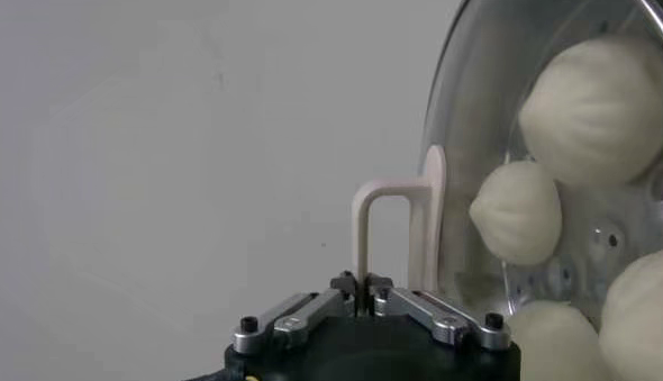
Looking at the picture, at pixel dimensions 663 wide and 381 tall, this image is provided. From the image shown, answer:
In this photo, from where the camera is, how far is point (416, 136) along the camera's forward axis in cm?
48.8

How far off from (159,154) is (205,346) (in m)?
0.29

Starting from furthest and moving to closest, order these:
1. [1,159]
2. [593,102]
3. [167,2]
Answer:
1. [1,159]
2. [167,2]
3. [593,102]

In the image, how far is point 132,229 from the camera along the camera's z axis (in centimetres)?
52.2

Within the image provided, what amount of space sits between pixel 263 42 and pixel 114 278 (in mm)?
394

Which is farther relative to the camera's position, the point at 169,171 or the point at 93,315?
the point at 93,315

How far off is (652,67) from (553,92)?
3.9 cm

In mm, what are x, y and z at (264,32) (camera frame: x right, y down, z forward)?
(-86, -203, 476)

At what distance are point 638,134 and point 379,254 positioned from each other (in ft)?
1.25

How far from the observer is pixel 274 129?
49.2 centimetres

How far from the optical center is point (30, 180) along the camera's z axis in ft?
1.69

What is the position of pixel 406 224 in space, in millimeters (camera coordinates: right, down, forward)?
(103, 47, 508)

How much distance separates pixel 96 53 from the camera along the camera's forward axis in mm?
485

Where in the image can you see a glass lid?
(455, 87)

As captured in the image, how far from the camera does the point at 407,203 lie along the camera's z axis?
501 millimetres

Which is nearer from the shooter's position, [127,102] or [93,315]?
[127,102]

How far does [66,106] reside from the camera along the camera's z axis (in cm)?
49.8

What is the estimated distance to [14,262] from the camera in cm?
53.8
